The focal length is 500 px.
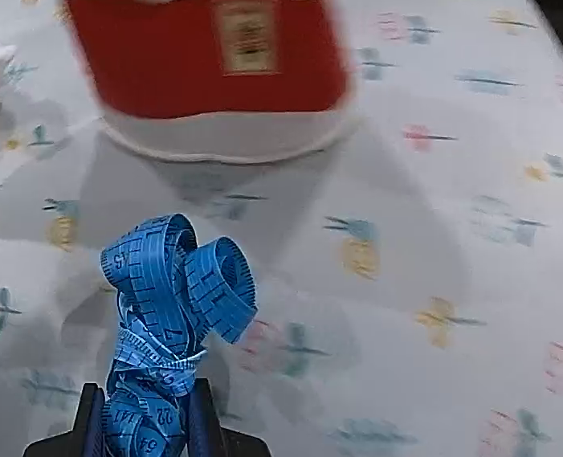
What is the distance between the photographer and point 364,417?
0.13 metres

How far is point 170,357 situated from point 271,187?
0.07 metres

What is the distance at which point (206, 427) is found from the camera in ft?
0.31

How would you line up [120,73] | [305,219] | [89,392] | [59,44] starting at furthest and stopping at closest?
[59,44], [305,219], [120,73], [89,392]

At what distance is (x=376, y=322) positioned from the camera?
143 millimetres

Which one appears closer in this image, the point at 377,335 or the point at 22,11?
the point at 377,335

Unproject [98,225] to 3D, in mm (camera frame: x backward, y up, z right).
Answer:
(-157, 2, -60)

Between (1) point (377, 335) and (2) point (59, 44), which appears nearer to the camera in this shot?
(1) point (377, 335)

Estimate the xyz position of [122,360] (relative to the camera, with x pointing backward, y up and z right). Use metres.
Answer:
(-0.110, -0.031, -0.037)

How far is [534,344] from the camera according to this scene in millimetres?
139

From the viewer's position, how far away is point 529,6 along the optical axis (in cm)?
19.6

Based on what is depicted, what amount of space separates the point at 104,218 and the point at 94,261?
0.01 metres

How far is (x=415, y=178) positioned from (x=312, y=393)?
0.08 meters

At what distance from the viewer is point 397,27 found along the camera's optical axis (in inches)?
7.39

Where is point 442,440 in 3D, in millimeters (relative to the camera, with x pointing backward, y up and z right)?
(-130, -58, 49)

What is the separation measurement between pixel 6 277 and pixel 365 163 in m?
0.13

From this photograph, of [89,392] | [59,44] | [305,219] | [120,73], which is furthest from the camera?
[59,44]

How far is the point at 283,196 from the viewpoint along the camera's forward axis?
0.16 metres

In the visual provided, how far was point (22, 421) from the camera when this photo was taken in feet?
0.43

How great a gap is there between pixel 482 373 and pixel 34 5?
0.24 metres

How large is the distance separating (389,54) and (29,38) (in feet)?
0.51

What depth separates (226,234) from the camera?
155 millimetres

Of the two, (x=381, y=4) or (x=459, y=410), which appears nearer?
(x=459, y=410)
